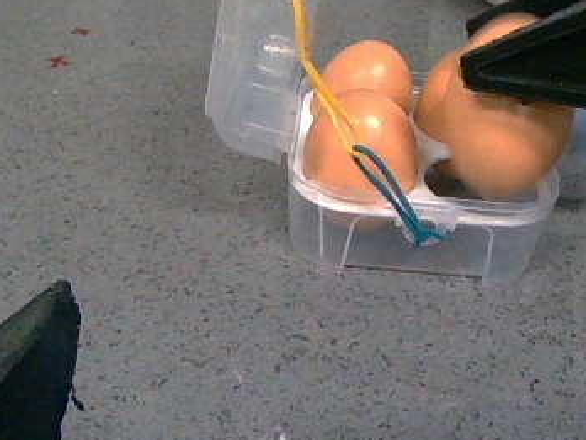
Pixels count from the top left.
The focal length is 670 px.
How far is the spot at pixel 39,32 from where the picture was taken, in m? 0.419 m
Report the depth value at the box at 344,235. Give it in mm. 241 mm
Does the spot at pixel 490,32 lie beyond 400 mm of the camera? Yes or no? no
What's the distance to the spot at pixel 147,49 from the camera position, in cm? 40.5 cm
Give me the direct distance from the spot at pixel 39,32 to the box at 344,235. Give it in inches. 11.1 in
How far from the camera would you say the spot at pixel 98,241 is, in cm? 25.9 cm
